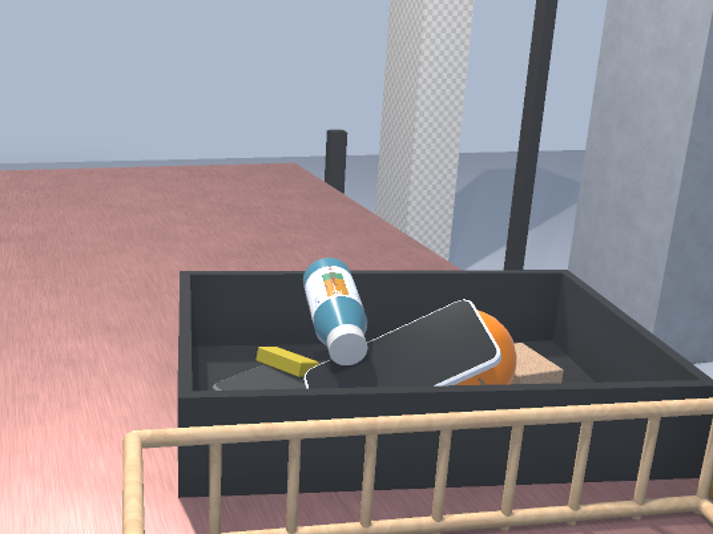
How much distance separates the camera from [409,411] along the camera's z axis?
0.584 meters

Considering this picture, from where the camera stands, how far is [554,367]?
76.1 cm

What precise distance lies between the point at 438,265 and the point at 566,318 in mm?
283

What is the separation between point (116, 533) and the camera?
0.530m

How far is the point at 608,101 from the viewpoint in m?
2.555

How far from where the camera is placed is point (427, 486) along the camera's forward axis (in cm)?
60.6

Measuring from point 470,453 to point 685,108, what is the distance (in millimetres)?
1918

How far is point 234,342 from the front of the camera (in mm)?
814

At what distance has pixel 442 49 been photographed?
284.3cm

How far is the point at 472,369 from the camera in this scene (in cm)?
63.3

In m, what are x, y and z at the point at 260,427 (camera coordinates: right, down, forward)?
(-0.056, 0.094, 0.498)

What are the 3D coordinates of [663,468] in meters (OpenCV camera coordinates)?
(0.222, 0.146, 0.637)

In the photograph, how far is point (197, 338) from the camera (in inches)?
31.70

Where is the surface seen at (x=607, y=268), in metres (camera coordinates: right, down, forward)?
(0.741, 0.007, 2.604)
